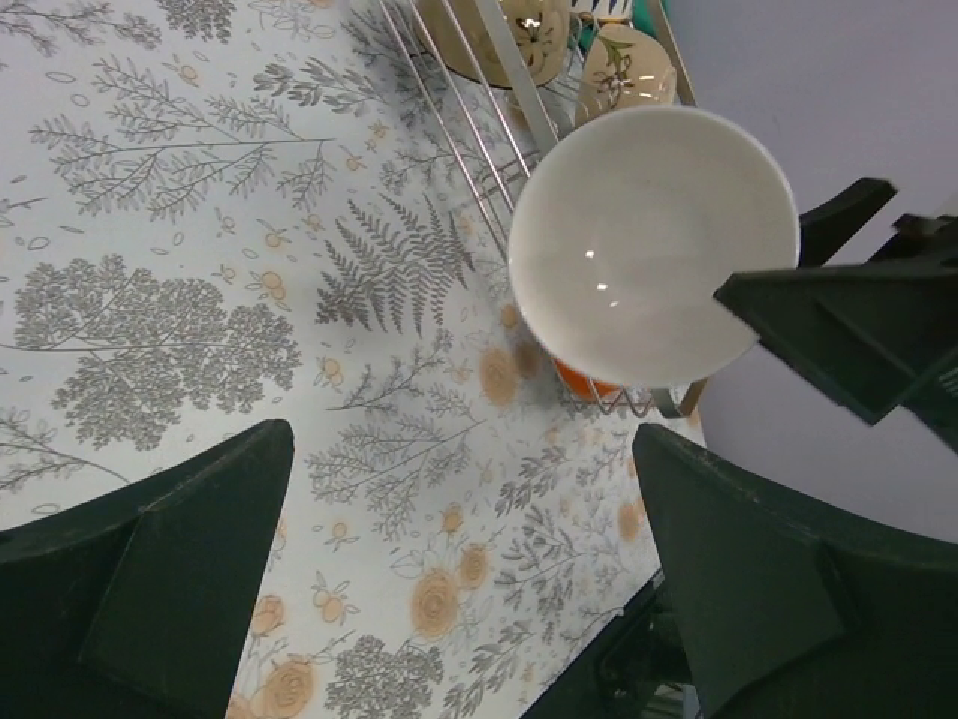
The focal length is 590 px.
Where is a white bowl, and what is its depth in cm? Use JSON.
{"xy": [653, 202], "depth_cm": 26.4}
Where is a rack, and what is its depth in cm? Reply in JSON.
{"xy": [536, 111], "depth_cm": 35.7}
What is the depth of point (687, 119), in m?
0.231
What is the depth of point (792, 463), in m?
0.709
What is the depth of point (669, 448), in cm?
12.6
